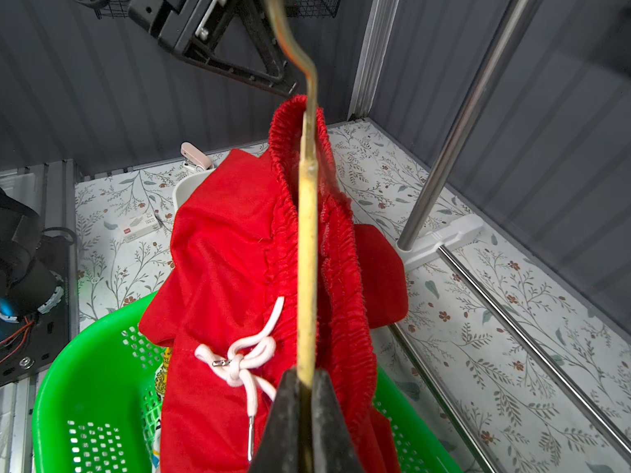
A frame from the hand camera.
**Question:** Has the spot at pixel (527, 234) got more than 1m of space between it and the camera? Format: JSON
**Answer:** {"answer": false}

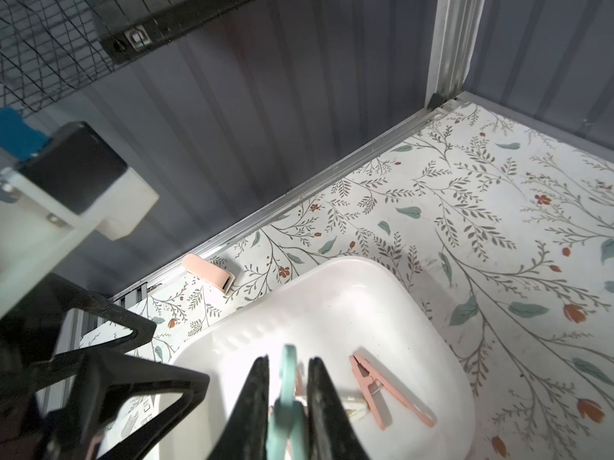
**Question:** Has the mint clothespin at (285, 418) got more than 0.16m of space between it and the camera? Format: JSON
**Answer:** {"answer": false}

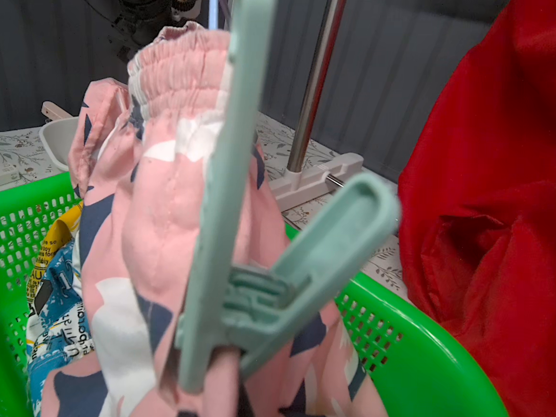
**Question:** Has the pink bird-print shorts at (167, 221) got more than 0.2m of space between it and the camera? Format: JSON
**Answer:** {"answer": false}

